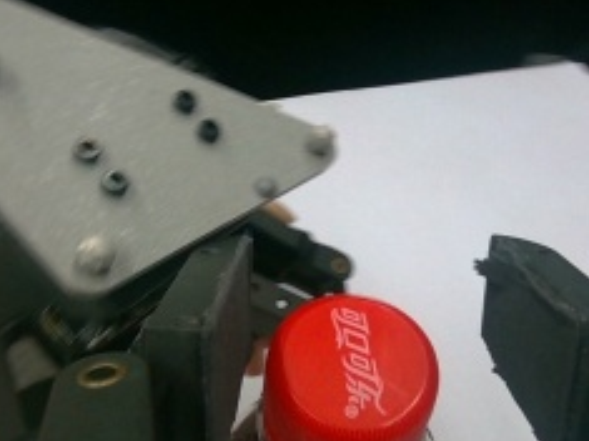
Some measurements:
Report the point-to-point distance between the red cap near (354,384) and the spot at (374,116).
Answer:
44.1 centimeters
Report the depth value at the red cap near (354,384).
Answer:
8.1 centimeters
Who's closer to the camera, the spot at (374,116) or the spot at (452,402)?
Answer:
the spot at (452,402)
Estimate the real-world distance between the spot at (530,191) and the spot at (66,259).
Answer:
38.8 centimeters
Order the spot at (502,154) and the spot at (66,259) by distance to the camera: which is closest?
Answer:
the spot at (66,259)
Tell me if the spot at (530,191) is beyond 100 centimeters from the camera.
Answer:
no
Next, the distance between the spot at (189,141) and the spot at (43,231).
Answer:
3.9 centimeters
How far is the spot at (43,231) from me, looking through this camera?
Answer:
12.0 centimeters
